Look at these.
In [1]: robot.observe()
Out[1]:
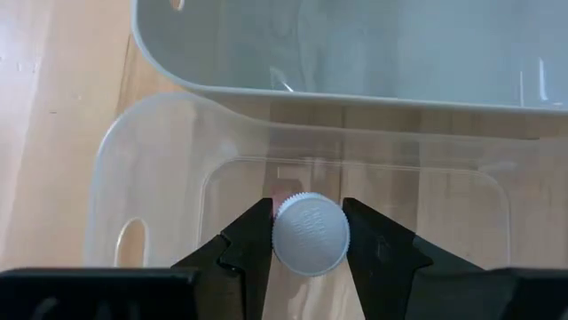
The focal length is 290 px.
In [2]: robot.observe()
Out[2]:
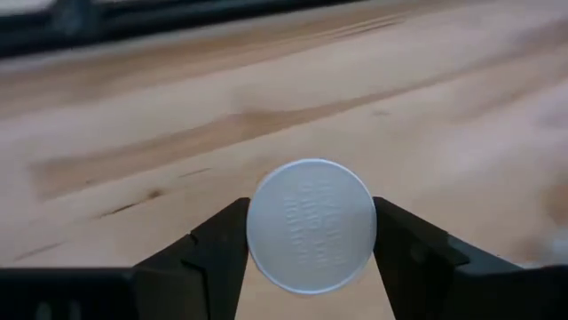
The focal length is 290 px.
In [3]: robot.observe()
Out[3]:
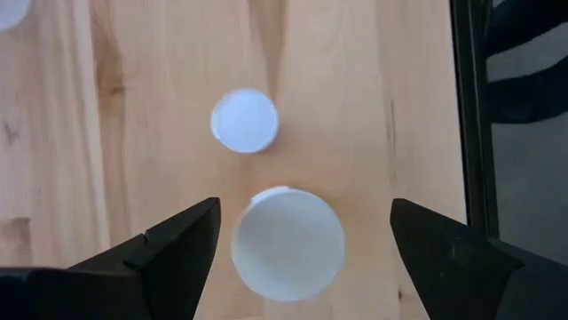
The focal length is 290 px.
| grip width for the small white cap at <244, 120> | 0.03 meters. |
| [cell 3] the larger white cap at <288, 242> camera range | 0.12 meters. |
